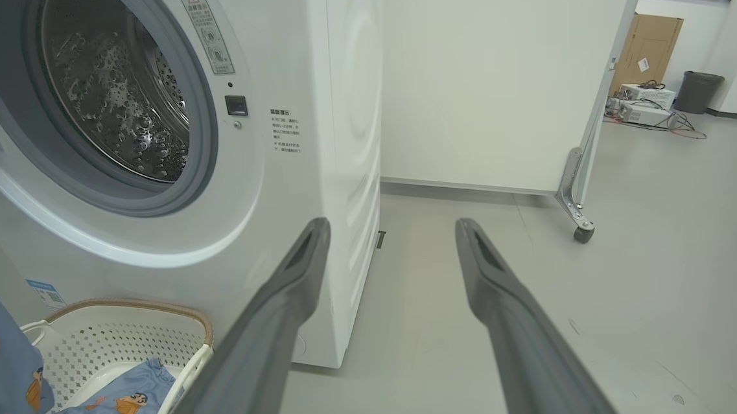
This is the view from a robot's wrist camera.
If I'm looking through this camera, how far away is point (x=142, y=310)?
About 522 millimeters
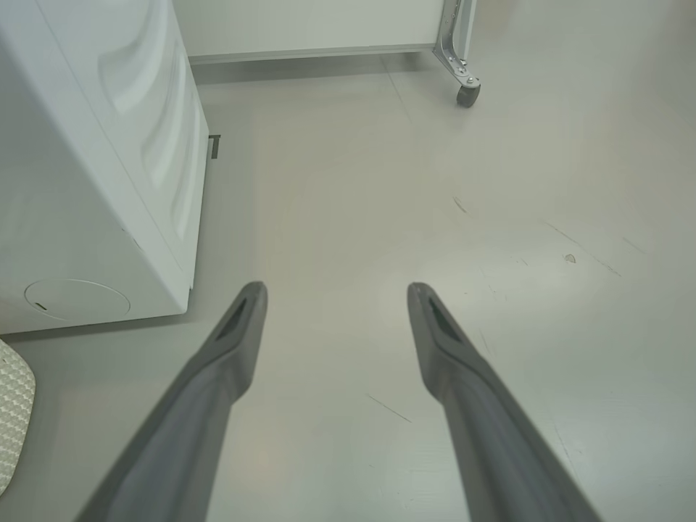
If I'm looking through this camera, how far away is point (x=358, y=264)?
About 595 millimeters
